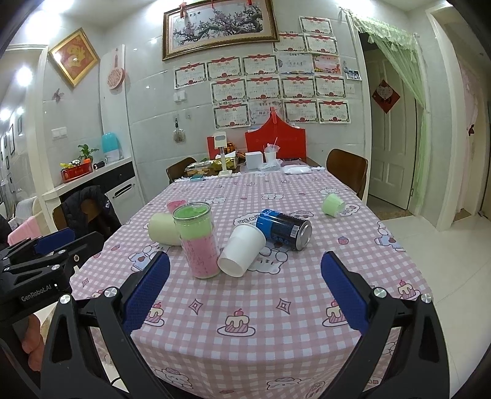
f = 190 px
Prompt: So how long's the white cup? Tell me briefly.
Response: Looks like 0.106 metres.

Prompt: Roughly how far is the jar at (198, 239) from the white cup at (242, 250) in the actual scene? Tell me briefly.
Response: About 0.081 metres.

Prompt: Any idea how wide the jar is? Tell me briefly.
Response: It's about 0.057 metres across.

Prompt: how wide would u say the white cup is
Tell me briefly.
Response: 0.059 metres, roughly.

